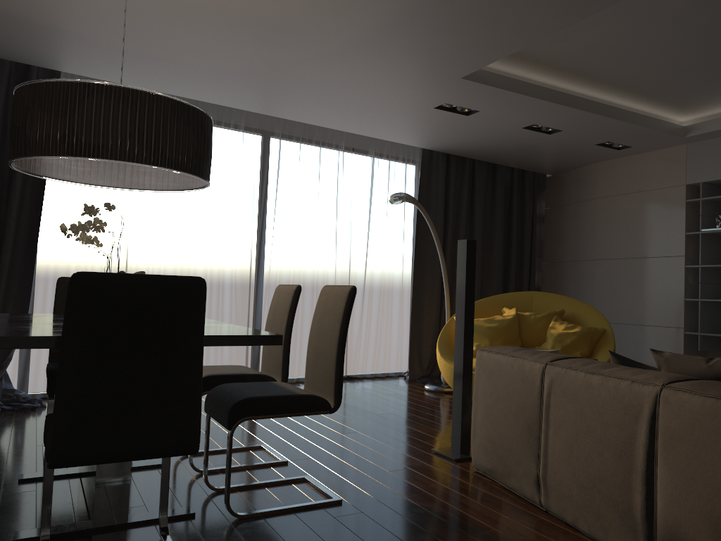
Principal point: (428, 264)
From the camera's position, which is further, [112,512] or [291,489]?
[291,489]

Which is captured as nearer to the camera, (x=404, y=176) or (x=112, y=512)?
(x=112, y=512)

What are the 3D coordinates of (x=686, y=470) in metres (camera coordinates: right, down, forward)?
(0.80, 0.64, 1.92)

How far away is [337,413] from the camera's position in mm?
4775

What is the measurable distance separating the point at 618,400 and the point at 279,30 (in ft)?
9.54

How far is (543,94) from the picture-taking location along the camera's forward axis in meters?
4.89

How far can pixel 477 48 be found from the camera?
3.92m

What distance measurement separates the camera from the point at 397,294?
6.99m

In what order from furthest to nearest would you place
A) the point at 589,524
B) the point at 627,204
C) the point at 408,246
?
the point at 408,246 > the point at 627,204 > the point at 589,524

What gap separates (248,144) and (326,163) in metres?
0.85

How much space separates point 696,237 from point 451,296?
8.73 feet

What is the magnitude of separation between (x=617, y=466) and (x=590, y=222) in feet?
16.9

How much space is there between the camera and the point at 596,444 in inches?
91.0

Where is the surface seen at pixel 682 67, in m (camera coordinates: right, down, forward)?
(1.90, -1.46, 4.62)

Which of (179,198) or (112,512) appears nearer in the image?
(112,512)

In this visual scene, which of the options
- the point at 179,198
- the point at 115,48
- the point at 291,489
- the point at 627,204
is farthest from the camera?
the point at 627,204

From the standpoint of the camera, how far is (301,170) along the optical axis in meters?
6.32

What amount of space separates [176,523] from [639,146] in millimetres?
5380

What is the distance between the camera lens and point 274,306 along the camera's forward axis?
3592 millimetres

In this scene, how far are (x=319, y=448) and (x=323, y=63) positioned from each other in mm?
2548

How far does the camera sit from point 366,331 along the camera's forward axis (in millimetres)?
6724

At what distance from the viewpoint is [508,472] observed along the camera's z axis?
291 centimetres

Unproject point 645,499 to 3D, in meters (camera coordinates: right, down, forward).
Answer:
(0.73, 0.79, 2.08)
